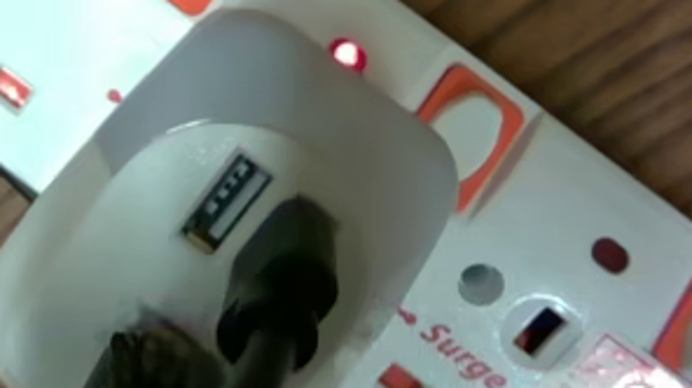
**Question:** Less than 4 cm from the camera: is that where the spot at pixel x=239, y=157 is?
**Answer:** nope

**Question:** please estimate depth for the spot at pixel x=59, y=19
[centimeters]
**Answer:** 12.1

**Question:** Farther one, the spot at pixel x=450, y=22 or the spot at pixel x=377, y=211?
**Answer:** spot at pixel x=450, y=22

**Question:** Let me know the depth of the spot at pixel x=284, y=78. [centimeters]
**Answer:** 9.7

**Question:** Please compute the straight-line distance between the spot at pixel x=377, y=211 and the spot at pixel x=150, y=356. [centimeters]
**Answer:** 3.4

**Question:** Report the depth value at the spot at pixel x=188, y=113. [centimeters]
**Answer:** 9.5

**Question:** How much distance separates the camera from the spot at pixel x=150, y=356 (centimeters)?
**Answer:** 9.3

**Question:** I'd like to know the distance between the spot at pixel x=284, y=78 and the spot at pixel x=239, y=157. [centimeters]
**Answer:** 1.2

